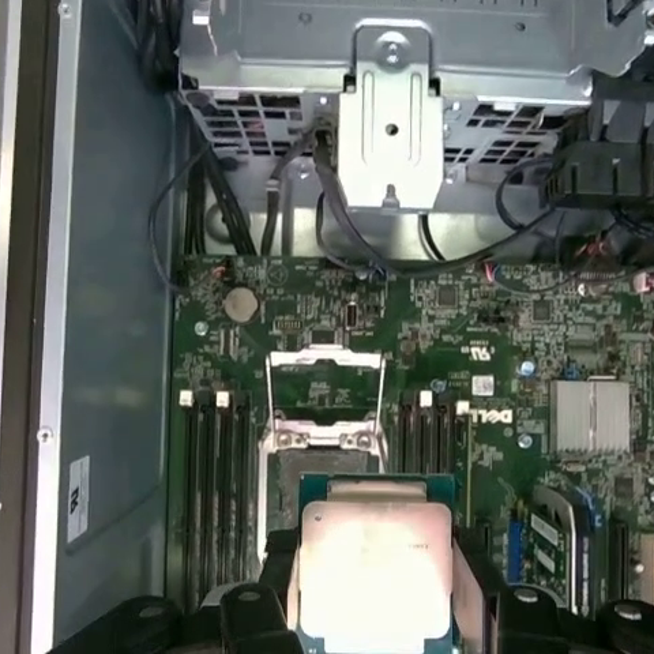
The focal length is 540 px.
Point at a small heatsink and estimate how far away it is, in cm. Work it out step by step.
Position in the image: (589, 416)
Opposite edges: (551, 416), (630, 416)
Apparent size = 630 − 551 = 79 px
True size ≈ 4.8 cm
Distance = focal length × true size / apparent size = 540 × 4.8 / 79 = 32.8 cm
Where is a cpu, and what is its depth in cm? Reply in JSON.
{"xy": [376, 560], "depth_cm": 14.9}
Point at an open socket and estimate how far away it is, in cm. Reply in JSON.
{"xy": [324, 395], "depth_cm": 32.1}
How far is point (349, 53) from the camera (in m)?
0.246
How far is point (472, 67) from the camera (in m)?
0.249
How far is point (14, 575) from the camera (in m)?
0.166
